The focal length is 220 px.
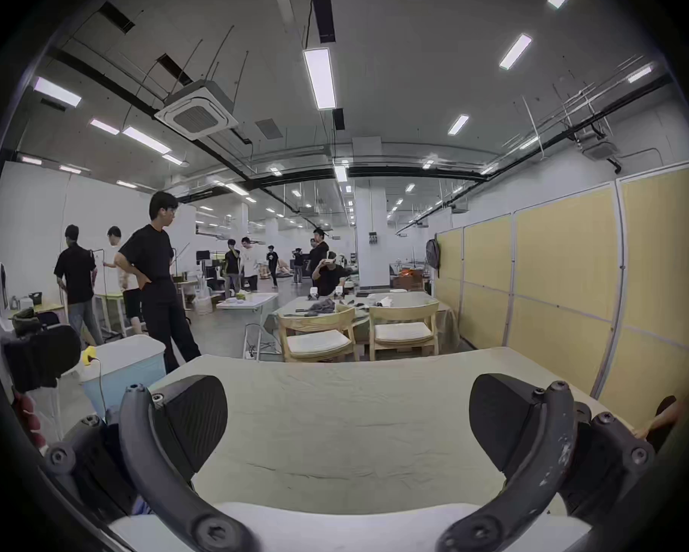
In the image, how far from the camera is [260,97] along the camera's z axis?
399.3cm

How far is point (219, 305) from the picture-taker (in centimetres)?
176.1

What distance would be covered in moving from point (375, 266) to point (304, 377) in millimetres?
6063

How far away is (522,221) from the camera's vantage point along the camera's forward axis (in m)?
1.233

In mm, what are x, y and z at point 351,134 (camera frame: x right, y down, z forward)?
(205, -4867, 6390)

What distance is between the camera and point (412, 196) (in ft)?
24.910

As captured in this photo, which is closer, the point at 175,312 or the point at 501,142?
the point at 175,312

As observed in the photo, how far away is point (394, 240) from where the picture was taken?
24.343 feet

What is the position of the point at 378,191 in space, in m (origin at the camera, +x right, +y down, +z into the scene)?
(1.110, -2.801, 6.740)

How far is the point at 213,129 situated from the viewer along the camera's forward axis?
255.1 cm

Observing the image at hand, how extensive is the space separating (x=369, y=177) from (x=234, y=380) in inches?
278.82

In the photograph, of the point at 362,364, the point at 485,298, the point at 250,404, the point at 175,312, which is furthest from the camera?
the point at 485,298

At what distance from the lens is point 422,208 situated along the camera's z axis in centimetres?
770.6

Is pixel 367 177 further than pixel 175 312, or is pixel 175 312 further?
pixel 367 177

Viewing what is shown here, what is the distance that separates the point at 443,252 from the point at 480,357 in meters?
2.209

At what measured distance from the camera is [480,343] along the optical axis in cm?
185.7

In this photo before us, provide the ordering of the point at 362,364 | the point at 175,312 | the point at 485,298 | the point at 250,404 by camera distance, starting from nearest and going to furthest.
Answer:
the point at 250,404 → the point at 362,364 → the point at 175,312 → the point at 485,298

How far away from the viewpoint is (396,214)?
757.0 cm

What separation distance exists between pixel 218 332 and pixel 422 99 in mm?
7140

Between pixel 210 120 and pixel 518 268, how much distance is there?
426.8 cm

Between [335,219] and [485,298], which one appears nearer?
[485,298]

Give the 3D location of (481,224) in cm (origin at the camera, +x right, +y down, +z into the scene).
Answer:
(141.3, -52.4, 188.3)

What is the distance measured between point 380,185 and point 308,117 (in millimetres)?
3218
